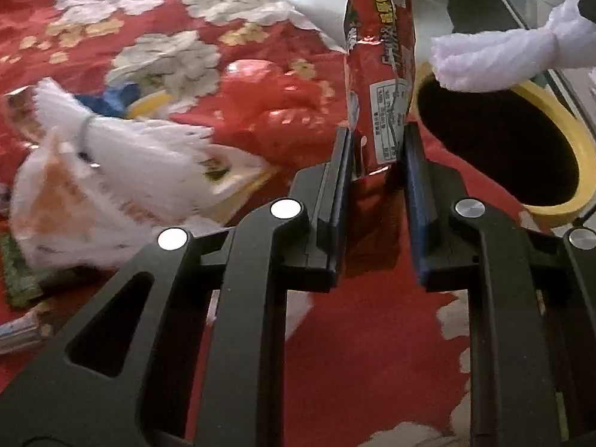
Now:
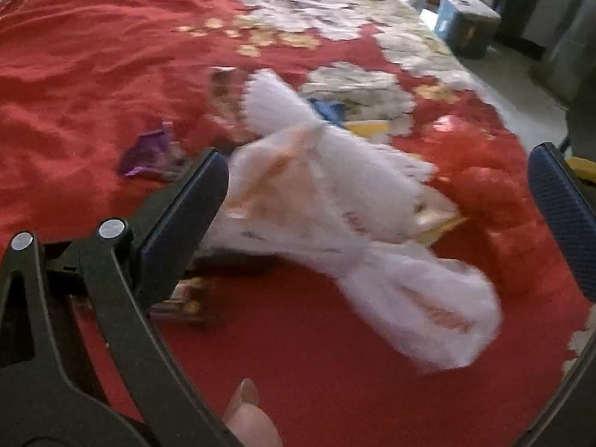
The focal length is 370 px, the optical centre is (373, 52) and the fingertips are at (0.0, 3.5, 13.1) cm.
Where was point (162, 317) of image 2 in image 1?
[23, 348]
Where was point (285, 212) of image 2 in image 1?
[64, 221]
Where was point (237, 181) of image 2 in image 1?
[20, 202]
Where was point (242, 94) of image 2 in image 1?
[34, 111]
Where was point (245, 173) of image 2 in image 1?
[26, 193]
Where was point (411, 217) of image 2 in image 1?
[204, 188]
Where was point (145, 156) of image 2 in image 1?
out of view
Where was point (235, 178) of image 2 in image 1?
[18, 200]
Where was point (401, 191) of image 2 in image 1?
[169, 166]
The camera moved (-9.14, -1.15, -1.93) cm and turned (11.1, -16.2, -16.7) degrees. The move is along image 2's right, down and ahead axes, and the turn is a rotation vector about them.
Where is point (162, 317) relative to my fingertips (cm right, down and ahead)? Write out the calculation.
Same point in image 1: (23, 348)
Lens distortion: too large to triangulate
Depth ≈ 12.7 cm
Right of the camera ≈ -10.6 cm
Down from the camera ≈ 13.4 cm
From the fingertips = (right, down, depth) − fingertips = (-10.6, 13.4, 12.7) − (0.0, 3.5, 13.1) = (-10.6, 9.9, -0.4) cm
Between the fingers? no
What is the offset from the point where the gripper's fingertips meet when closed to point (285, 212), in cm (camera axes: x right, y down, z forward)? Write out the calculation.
Same point in image 1: (64, 221)
Lens distortion: too large to triangulate
Depth ≈ 16.2 cm
Right of the camera ≈ -4.2 cm
Down from the camera ≈ 7.7 cm
From the fingertips = (right, down, depth) − fingertips = (-4.2, 7.7, 16.2) − (0.0, 3.5, 13.1) = (-4.2, 4.2, 3.1) cm
Between the fingers? no
